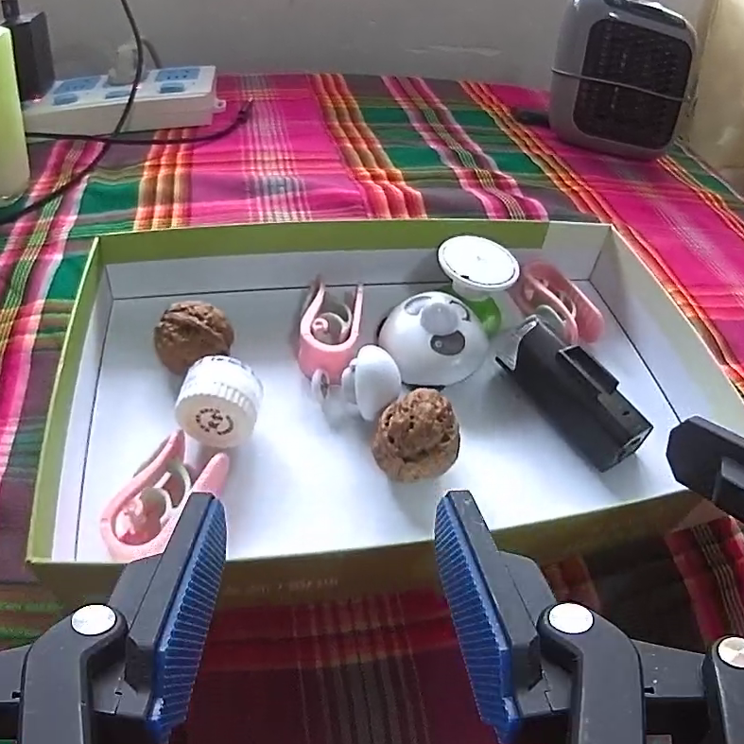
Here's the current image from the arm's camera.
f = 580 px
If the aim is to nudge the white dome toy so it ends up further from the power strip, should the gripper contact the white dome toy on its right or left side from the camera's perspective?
left
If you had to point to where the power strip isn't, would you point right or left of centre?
right
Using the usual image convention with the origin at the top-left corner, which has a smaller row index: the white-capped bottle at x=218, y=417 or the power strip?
the power strip
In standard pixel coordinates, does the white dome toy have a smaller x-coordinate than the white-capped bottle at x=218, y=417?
no
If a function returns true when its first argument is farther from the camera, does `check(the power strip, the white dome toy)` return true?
yes
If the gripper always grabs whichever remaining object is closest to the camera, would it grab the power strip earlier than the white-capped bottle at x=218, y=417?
no
